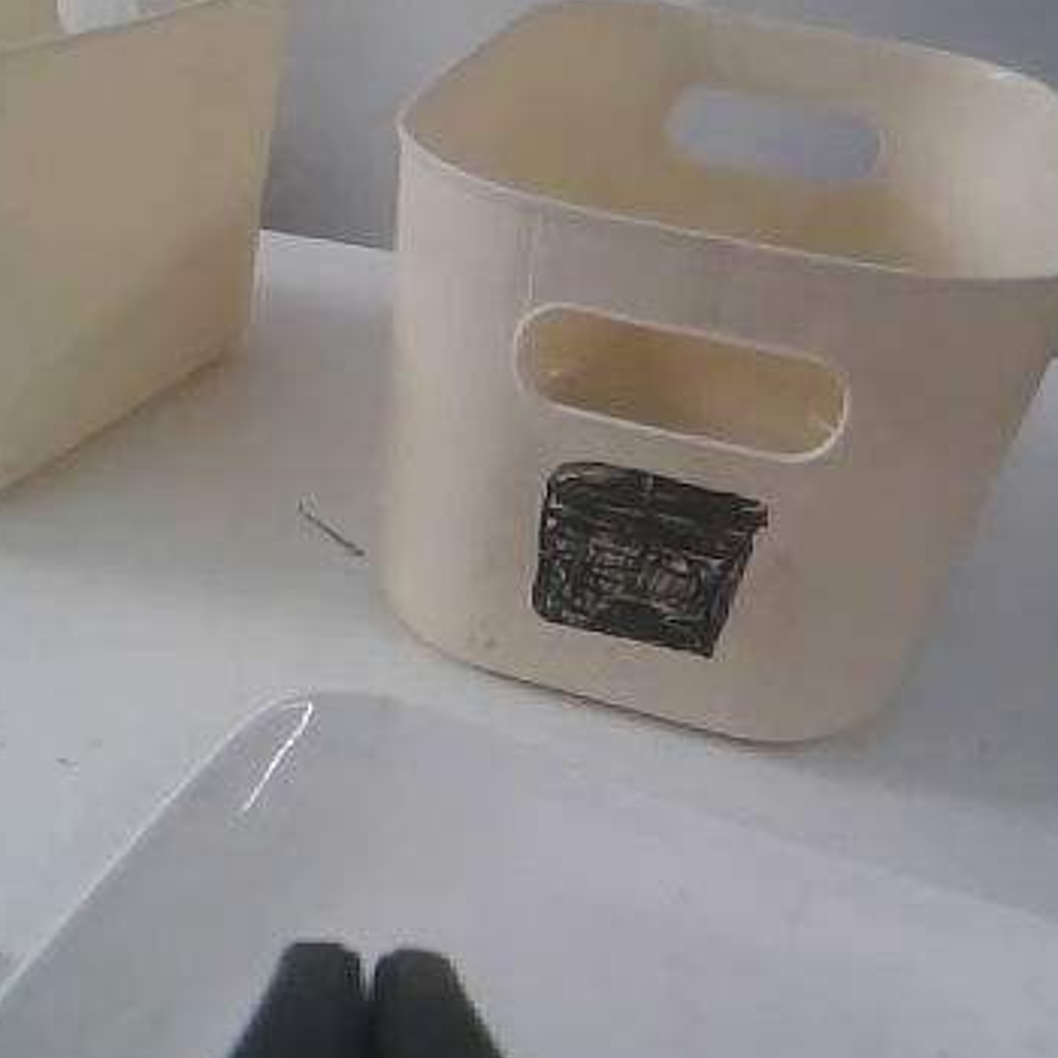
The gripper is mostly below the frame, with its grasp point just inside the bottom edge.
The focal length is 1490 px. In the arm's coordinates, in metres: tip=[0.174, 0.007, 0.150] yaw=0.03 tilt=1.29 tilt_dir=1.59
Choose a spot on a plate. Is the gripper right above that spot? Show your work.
Plate: pixel (763, 1044)
Going straight down, the gripper lands: below the image
Gap right in the image ≈ 0.102 m
Gap up in the image ≈ 0.137 m
Image right, in the arm's axes = (cos(yaw), sin(yaw)) = (cos(0.03), sin(0.03)) = (1.000, 0.030)
Image up, in the arm's axes = (-sin(yaw), cos(yaw)) = (-0.030, 1.000)
Move = gap right × image right + gap up × image up = 0.102 × (1.000, 0.030) + 0.137 × (-0.030, 1.000) = (0.098, 0.140) m
Goal = tip + move = (0.174, 0.007) + (0.098, 0.140) = (0.272, 0.147) m
Distance to move = √(0.098² + 0.140²) = 0.171 m
Lined up (within 0.02 m)? 0.171 ≥ 0.02, so no
